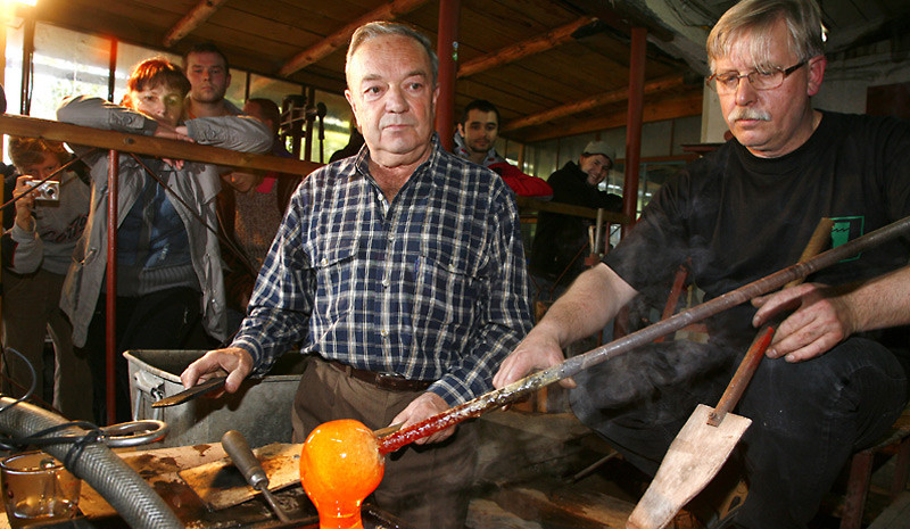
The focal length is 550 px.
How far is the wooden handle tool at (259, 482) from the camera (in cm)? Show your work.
Edges: (227, 432), (284, 523)
True span parallel to the image plane ≈ 31.8 cm
Apparent span = sqrt((284 - 227)^2 + (523 - 432)^2) = 107 px
Distance from the camera = focal length * true span / apparent span = 550 * 31.8 / 107 = 163.5 cm
